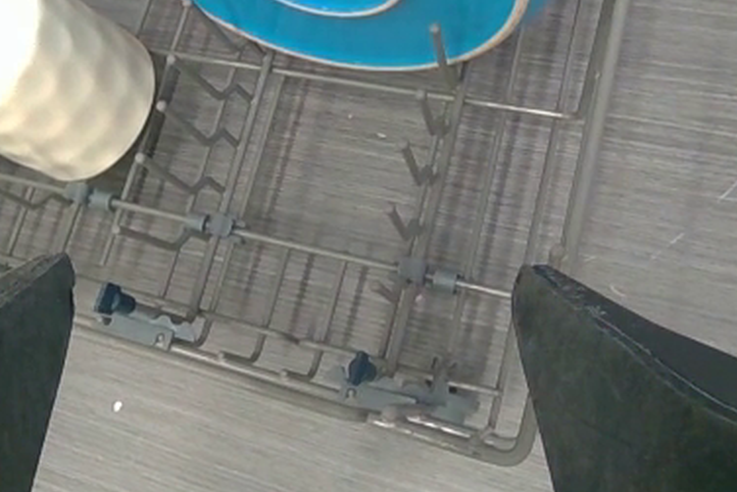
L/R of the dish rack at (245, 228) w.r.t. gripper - Left
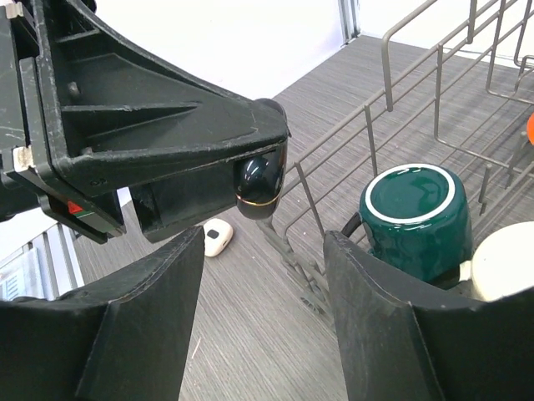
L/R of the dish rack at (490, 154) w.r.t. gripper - Right
